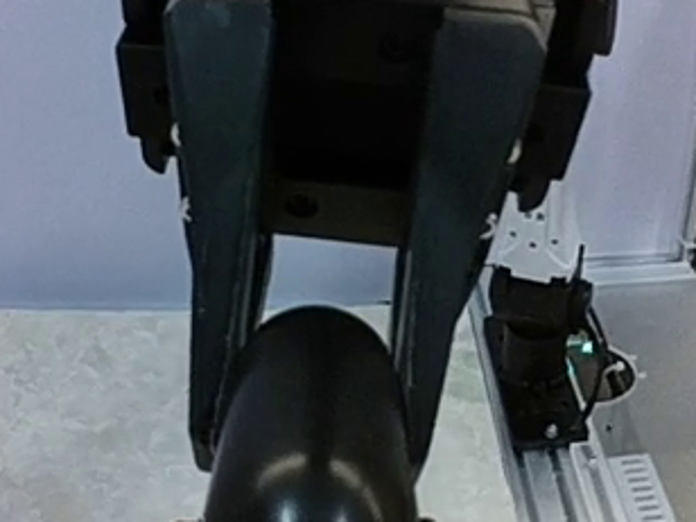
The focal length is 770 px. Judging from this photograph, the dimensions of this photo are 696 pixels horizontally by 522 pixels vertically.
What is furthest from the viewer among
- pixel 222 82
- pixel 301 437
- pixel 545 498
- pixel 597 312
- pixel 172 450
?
pixel 597 312

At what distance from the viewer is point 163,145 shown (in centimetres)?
17.7

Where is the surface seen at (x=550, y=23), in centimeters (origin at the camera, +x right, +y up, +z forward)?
(4.2, 4.8, 15.0)

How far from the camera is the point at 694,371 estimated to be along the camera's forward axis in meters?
0.721

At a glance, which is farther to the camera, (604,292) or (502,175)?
(604,292)

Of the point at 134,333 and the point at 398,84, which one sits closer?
the point at 398,84

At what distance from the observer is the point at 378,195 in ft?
0.535

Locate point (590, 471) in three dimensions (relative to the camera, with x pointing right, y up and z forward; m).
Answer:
(0.206, -0.182, 0.621)

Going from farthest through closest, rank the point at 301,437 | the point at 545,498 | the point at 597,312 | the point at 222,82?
the point at 597,312 → the point at 545,498 → the point at 222,82 → the point at 301,437

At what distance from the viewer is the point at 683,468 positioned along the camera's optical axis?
609 mm

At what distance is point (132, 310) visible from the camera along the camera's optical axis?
935mm

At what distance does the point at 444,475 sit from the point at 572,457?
11.4 centimetres

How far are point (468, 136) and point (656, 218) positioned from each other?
0.842m

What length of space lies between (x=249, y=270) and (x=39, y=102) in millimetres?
791

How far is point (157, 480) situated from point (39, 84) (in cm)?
45.9

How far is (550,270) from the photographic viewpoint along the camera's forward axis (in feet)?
2.046

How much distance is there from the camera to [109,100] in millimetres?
811

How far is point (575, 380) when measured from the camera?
2.379ft

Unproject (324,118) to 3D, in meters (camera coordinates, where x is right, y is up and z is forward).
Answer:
(-0.005, 0.029, 0.154)

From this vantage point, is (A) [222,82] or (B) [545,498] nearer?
(A) [222,82]

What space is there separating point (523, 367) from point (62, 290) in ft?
1.901

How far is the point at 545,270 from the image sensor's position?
0.626 m

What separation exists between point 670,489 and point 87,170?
694 millimetres
